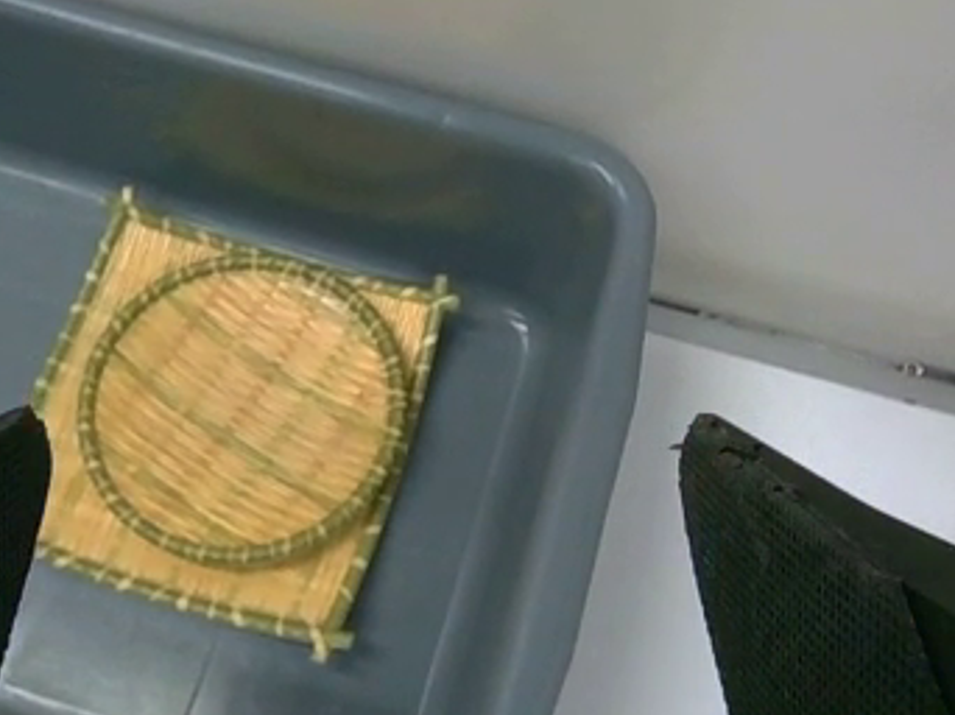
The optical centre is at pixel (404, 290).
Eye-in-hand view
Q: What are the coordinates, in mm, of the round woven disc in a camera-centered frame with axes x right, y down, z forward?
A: [-91, 66, 595]
